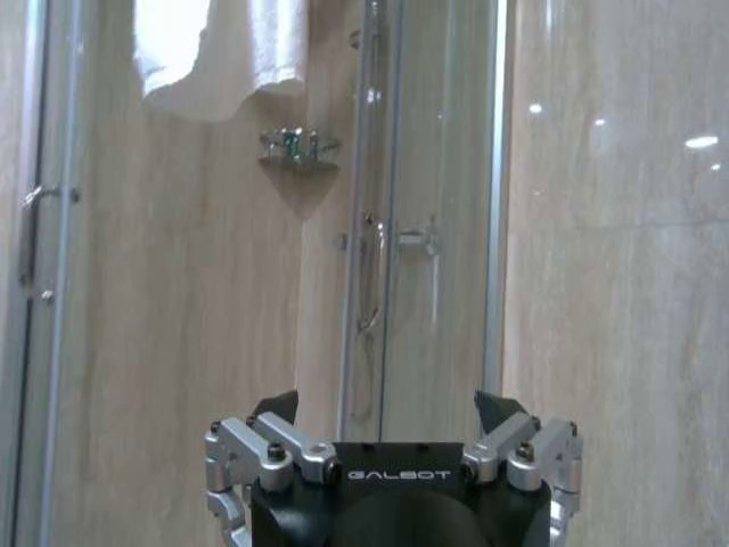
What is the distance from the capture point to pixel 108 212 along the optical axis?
3.186ft

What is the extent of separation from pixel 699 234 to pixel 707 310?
0.315 ft

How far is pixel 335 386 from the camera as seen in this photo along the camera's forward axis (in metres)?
1.223

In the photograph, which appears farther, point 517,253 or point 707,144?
point 517,253

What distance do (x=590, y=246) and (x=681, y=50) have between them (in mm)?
285

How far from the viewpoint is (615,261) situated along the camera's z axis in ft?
2.282

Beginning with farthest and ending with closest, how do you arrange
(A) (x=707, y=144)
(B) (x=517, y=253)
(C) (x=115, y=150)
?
(C) (x=115, y=150) > (B) (x=517, y=253) > (A) (x=707, y=144)

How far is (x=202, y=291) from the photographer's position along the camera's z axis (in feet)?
3.699

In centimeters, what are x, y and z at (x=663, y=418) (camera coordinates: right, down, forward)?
(51.6, 18.2, 63.7)

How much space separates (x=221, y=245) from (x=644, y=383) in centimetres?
109.8

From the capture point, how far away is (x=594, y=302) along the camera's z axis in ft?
2.355

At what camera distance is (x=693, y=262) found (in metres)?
0.619

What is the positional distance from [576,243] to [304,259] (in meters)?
0.856

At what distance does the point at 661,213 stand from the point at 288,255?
40.41 inches

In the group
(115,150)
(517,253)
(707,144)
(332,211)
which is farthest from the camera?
(332,211)

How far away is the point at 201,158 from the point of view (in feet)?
3.628

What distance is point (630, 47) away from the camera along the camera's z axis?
689mm

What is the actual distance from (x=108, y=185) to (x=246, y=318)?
46.7 cm

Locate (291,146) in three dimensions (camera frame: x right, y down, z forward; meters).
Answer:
(-0.256, -0.334, 1.232)

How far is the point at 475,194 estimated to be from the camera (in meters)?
0.840

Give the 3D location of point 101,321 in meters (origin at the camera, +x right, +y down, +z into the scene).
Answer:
(-0.704, 0.084, 0.971)

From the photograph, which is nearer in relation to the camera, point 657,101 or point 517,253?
point 657,101

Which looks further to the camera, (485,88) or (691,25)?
(485,88)
